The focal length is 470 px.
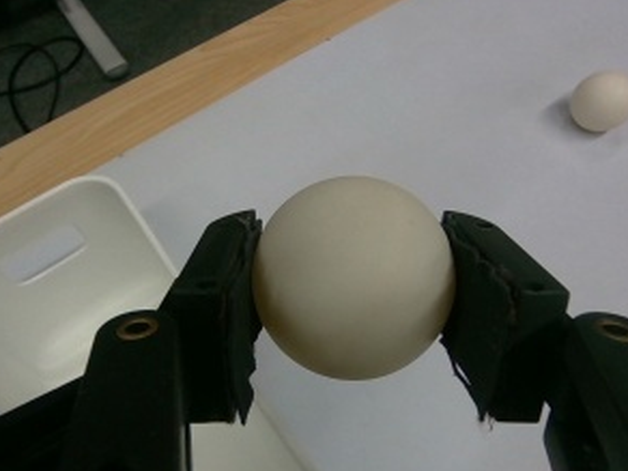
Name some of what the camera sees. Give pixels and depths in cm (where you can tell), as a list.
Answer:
- cream ball (351, 276)
- bin (11, 300): 23.4 cm

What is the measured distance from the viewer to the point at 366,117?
0.353 metres

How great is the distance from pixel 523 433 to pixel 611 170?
0.190 meters

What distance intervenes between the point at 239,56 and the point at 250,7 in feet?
3.839

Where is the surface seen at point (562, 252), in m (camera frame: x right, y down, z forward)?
(0.152, 0.011, 0.288)

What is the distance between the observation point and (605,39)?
0.384 m

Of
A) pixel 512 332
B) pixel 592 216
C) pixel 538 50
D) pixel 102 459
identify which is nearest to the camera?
pixel 102 459

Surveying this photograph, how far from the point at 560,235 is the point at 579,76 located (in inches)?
5.97

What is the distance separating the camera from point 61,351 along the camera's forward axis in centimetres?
26.7

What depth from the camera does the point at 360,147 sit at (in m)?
0.338

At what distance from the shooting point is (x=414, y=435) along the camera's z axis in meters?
0.239

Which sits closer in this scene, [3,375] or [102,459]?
[102,459]

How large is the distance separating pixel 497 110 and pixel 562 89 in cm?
5.7

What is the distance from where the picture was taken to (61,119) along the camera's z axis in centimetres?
40.1

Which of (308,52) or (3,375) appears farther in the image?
(308,52)

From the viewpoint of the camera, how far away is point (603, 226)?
0.296 metres

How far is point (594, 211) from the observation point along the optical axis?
0.301 meters

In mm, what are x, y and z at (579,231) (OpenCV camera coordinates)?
(166, -3, 295)
